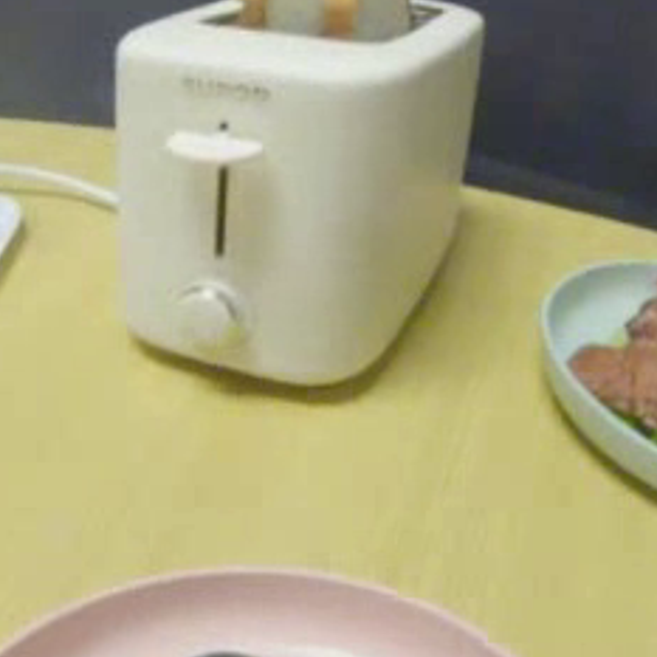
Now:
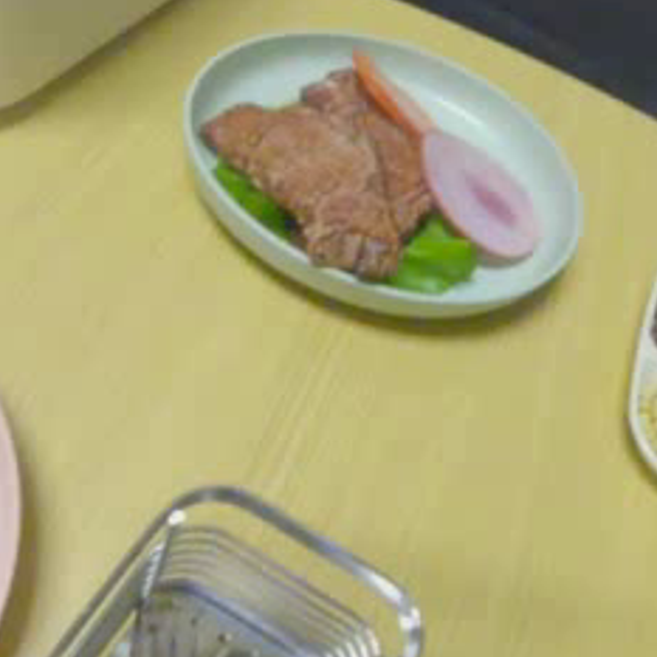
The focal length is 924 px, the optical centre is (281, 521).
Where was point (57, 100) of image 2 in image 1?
[398, 361]
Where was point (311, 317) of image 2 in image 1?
out of view
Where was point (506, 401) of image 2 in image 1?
out of view
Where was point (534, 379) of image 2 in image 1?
out of view
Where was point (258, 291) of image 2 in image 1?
out of view
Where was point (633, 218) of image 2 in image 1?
out of view
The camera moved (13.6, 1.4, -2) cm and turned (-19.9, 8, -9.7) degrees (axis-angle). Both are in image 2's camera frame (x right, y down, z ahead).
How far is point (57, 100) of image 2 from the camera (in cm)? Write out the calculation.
Match in image 1: (398, 361)
Lens distortion: too large to triangulate
Depth ≈ 40.8 cm
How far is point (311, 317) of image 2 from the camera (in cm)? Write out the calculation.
Match in image 1: out of view, so can't triangulate
Depth ≈ 38.7 cm
